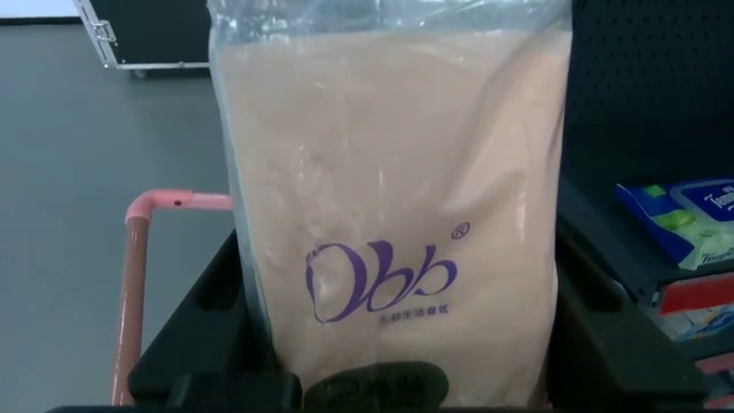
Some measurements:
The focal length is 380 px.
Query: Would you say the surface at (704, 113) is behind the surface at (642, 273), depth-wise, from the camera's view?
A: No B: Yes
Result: B: Yes
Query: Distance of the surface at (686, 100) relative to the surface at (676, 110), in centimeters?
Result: 2 cm
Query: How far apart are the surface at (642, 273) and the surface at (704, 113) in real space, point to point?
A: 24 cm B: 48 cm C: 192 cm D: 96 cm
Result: B: 48 cm
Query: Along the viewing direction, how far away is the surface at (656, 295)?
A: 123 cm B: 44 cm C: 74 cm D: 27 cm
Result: B: 44 cm
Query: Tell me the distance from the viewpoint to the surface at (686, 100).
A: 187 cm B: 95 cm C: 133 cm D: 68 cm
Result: D: 68 cm
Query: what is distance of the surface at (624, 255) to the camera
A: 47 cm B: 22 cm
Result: A: 47 cm
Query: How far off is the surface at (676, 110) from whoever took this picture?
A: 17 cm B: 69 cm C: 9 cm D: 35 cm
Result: B: 69 cm
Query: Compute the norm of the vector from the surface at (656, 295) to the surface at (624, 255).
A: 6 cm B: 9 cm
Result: A: 6 cm
